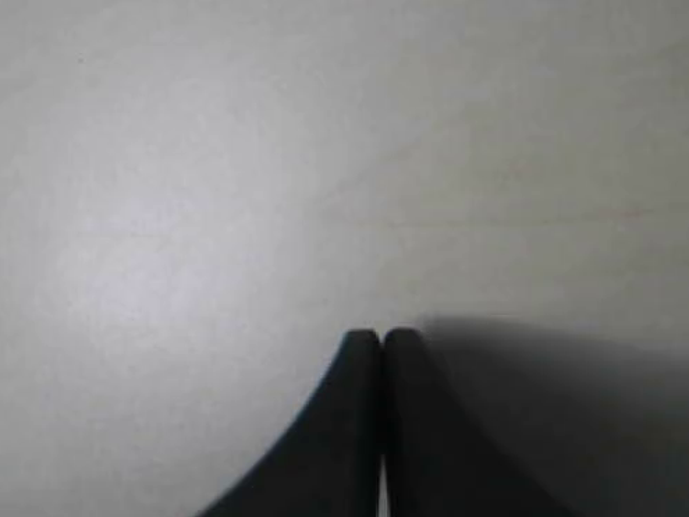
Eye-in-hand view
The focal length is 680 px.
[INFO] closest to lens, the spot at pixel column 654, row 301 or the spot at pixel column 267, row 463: the spot at pixel column 267, row 463
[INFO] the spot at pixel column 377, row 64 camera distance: 13.7 cm
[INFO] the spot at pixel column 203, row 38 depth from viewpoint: 15.0 cm
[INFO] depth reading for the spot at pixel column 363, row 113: 13.8 cm
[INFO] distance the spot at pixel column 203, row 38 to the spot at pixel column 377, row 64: 4.1 cm
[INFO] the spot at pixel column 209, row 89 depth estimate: 14.9 cm
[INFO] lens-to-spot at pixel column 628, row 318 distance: 12.2 cm
